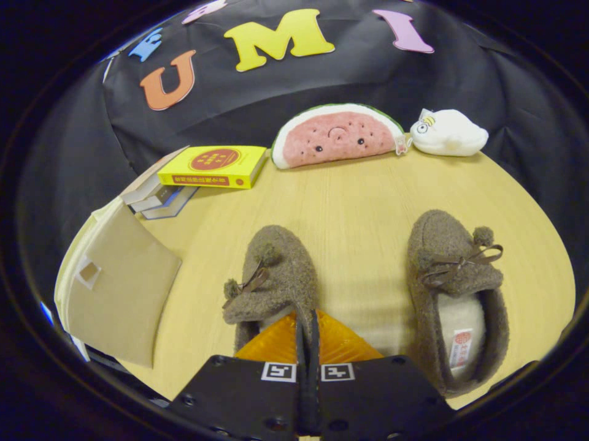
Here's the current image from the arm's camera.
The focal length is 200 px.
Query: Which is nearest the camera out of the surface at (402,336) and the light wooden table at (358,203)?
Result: surface at (402,336)
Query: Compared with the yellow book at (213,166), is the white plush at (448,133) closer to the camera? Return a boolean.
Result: True
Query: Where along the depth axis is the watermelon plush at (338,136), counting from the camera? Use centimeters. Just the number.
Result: 36.9
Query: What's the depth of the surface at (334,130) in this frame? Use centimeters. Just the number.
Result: 36.3
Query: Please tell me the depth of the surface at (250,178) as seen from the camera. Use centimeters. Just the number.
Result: 41.8
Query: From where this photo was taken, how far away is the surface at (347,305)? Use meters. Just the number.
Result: 0.176
